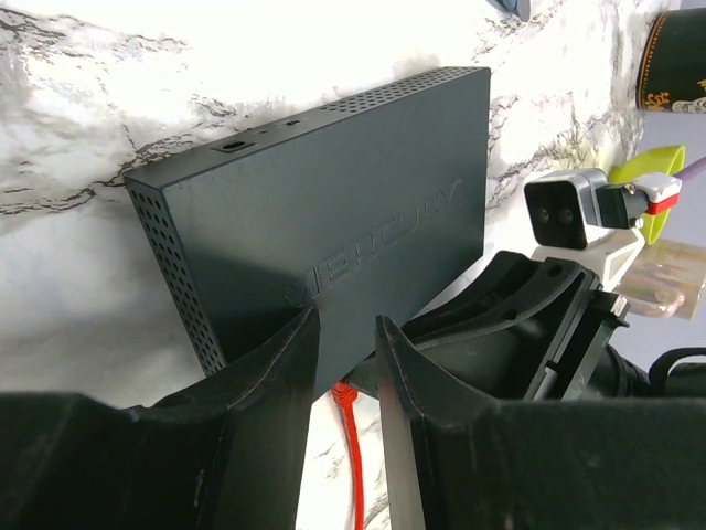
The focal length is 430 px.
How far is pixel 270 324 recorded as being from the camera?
140mm

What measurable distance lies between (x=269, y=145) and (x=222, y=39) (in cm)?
3.7

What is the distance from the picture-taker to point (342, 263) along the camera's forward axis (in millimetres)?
157

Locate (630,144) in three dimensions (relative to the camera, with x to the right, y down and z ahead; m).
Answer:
(0.337, -0.155, 0.525)

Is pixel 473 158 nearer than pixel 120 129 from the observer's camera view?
No

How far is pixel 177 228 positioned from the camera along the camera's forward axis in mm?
107

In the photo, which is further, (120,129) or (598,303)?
(598,303)

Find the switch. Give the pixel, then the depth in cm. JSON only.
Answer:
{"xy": [331, 187], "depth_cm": 14.3}

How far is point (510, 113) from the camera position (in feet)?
0.89

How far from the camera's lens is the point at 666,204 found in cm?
22.3

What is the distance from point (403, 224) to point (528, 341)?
8.8 centimetres

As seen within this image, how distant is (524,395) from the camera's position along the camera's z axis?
0.20 meters

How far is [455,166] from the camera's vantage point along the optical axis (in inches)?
7.63

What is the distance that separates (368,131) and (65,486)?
0.13 meters

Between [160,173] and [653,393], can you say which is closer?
[160,173]

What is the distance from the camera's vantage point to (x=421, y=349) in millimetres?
199

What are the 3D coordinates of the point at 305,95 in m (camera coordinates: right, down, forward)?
(-0.018, -0.063, 0.155)

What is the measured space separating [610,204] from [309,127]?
0.17m
